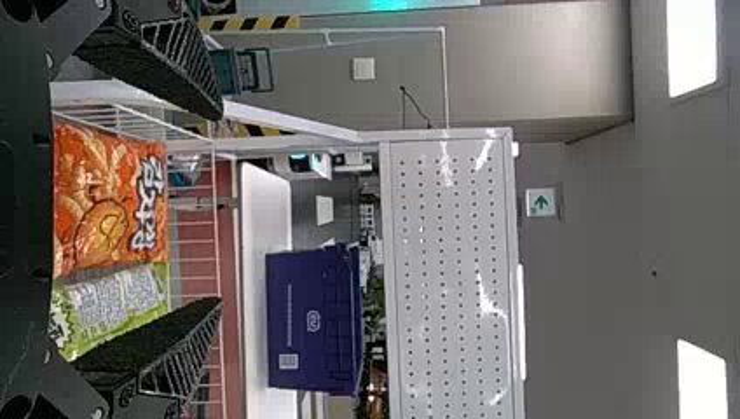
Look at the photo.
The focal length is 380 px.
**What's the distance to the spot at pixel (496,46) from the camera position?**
roughly 2.18 meters

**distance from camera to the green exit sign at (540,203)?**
roughly 3.13 meters

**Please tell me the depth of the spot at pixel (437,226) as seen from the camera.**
roughly 0.53 meters

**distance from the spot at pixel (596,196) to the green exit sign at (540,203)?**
roughly 0.57 meters

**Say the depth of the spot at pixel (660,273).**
roughly 1.99 meters

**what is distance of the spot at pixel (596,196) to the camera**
roughly 2.59 meters

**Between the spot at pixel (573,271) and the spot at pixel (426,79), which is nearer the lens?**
the spot at pixel (426,79)

